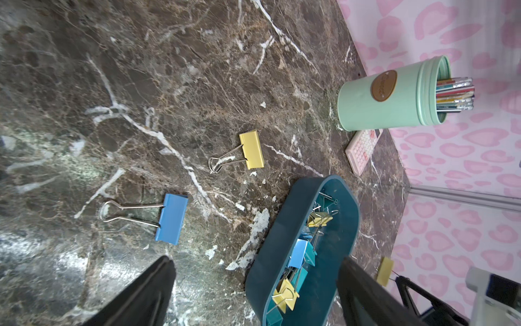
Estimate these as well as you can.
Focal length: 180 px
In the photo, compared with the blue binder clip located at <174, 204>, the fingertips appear lower.
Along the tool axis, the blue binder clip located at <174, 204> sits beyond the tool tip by 104 millimetres.
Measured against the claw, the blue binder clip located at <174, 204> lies left.
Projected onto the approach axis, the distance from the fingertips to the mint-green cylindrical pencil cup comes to 265 millimetres.
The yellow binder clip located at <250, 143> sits 181 millimetres from the gripper's fingertips.
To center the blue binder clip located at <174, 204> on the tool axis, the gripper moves 91 millimetres left and 46 millimetres down.
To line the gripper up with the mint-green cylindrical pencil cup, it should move 243 millimetres right and 32 millimetres up.
